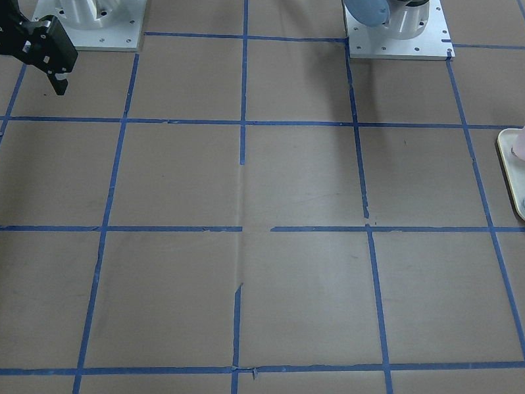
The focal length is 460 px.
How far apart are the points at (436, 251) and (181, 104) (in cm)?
59.7
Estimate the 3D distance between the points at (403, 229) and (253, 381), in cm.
38.1
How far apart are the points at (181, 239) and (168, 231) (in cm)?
3.0
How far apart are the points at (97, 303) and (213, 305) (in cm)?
19.4
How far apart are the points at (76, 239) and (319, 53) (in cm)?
65.8
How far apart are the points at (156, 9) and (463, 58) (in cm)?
75.3
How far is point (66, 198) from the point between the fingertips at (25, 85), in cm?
36.2
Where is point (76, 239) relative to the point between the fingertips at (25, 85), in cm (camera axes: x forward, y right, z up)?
27.4, -5.8, -23.3
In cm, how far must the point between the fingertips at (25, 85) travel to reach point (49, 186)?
37.1
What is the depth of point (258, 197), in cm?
88.8
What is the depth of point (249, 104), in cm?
99.2
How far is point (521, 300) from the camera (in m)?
0.810
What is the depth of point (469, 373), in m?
0.743
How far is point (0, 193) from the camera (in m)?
0.867
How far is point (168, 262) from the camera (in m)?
0.815
